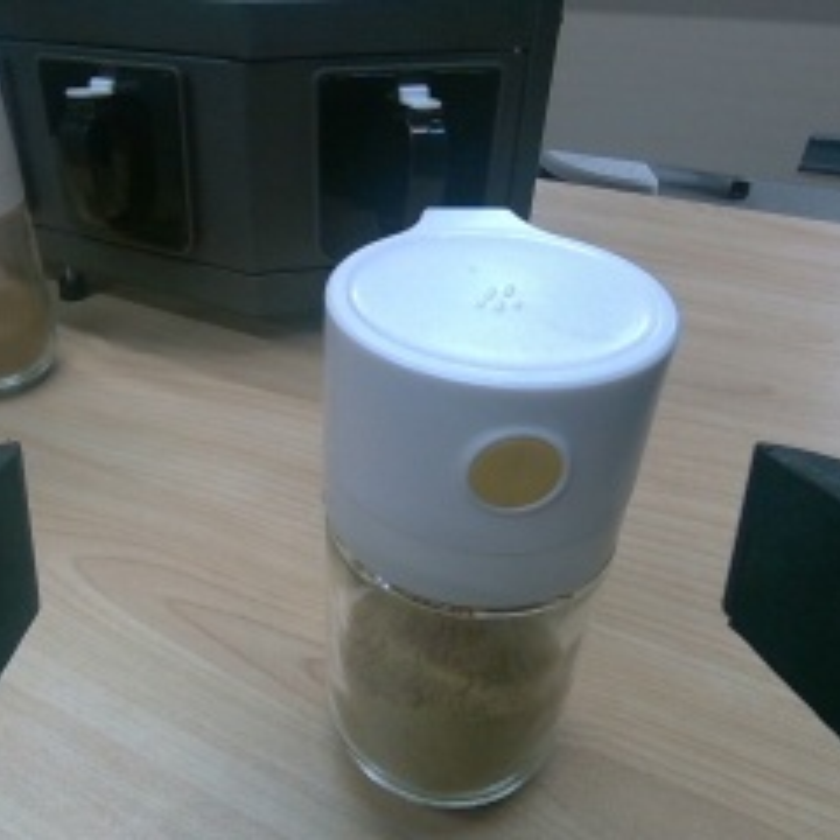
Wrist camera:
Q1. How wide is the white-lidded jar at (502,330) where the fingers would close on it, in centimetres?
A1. 6 cm

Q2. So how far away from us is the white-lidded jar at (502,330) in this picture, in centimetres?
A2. 13 cm

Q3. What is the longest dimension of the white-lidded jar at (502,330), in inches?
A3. 5 in

